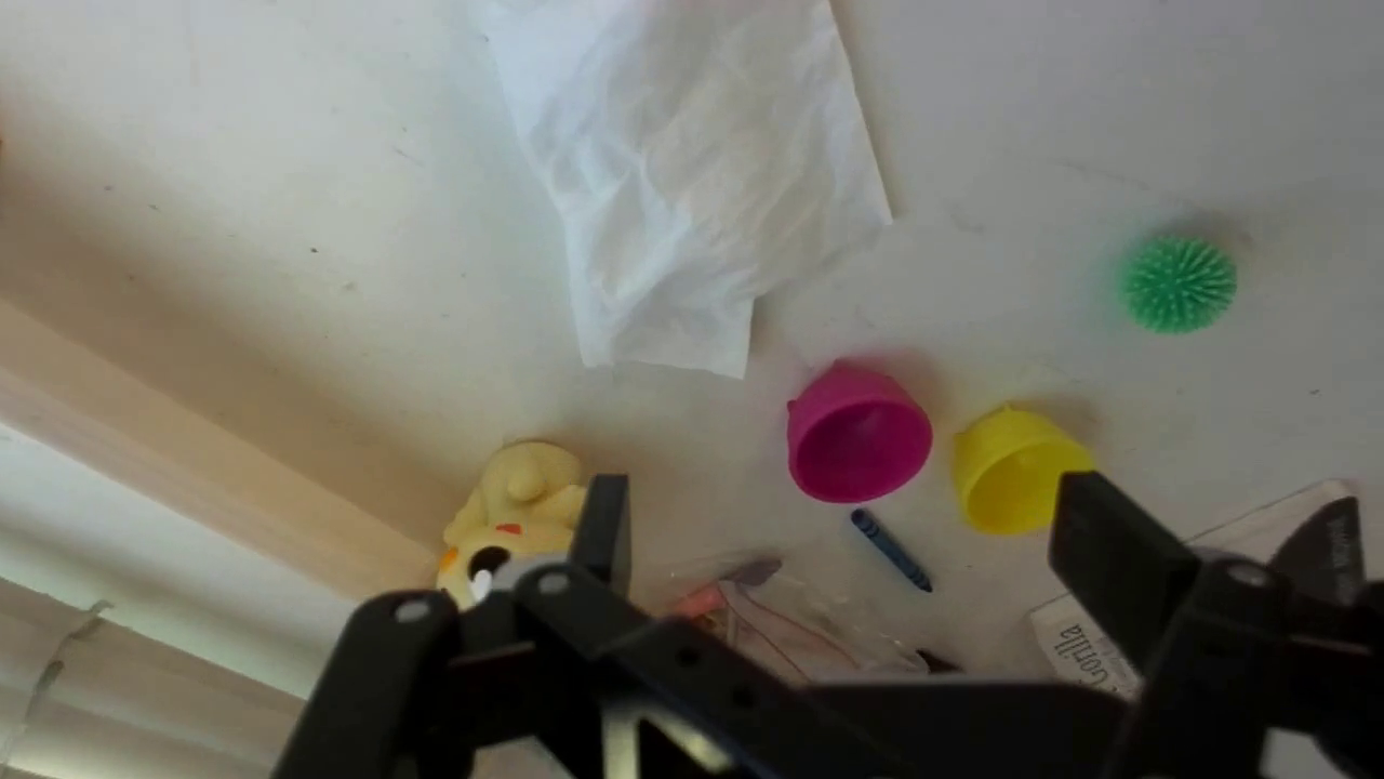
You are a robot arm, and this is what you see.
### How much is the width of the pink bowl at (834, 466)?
0.059 metres

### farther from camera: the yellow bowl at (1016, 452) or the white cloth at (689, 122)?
the yellow bowl

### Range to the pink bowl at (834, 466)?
0.347 metres

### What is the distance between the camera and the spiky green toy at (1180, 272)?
0.298 metres

